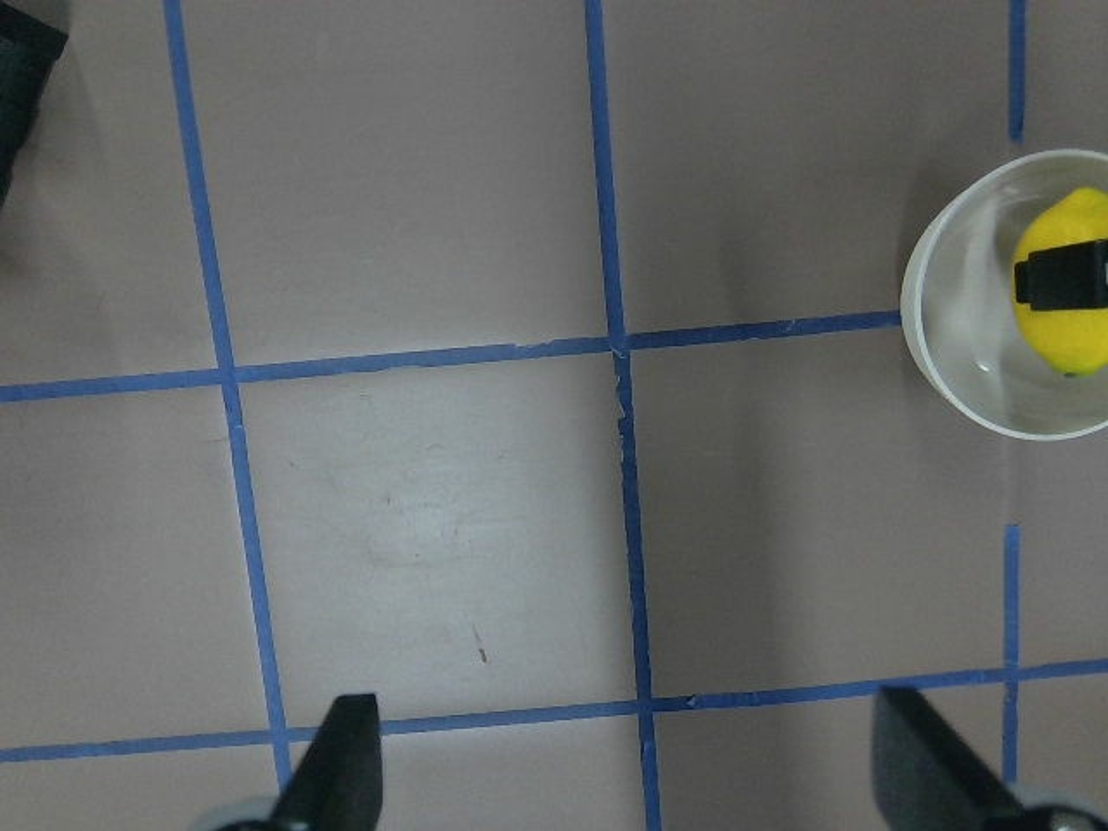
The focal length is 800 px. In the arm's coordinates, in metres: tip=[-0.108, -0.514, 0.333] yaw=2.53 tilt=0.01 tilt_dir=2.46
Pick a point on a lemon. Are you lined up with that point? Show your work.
Lemon: pixel (1070, 336)
Spot straight below the gripper: (575, 449)
Offset right in the picture ≈ 0.257 m
Offset up in the picture ≈ 0.065 m
Picture right, in the arm's axes = (cos(yaw), sin(yaw)) = (cos(2.53), sin(2.53)) = (-0.819, 0.574)
Picture up, in the arm's axes = (-sin(yaw), cos(yaw)) = (-0.574, -0.819)
Move = offset right × picture right + offset up × picture up = 0.257 × (-0.819, 0.574) + 0.065 × (-0.574, -0.819) = (-0.248, 0.094) m
Goal = tip + move = (-0.108, -0.514) + (-0.248, 0.094) = (-0.356, -0.420) m
Distance to move = √((-0.248)² + 0.094²) = 0.265 m
Lined up (within 0.02 m)? 0.265 ≥ 0.02, so no
